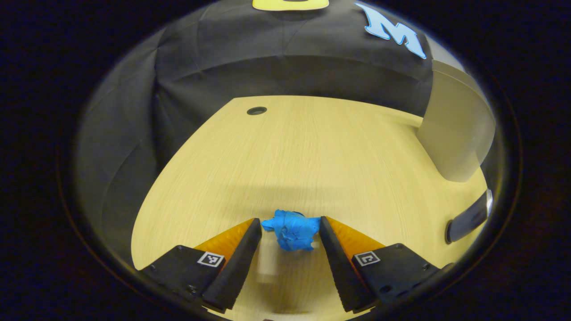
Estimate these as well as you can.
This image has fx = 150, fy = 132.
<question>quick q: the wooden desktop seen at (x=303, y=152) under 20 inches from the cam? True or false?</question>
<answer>True.</answer>
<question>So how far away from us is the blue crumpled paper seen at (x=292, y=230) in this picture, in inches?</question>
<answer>5 inches.</answer>
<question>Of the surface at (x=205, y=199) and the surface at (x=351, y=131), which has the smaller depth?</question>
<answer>The surface at (x=205, y=199).</answer>
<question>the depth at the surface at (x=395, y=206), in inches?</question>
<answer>6 inches.</answer>
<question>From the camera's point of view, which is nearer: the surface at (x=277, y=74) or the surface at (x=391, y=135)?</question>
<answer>The surface at (x=391, y=135).</answer>
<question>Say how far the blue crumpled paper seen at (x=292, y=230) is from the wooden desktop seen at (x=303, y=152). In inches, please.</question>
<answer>6 inches.</answer>
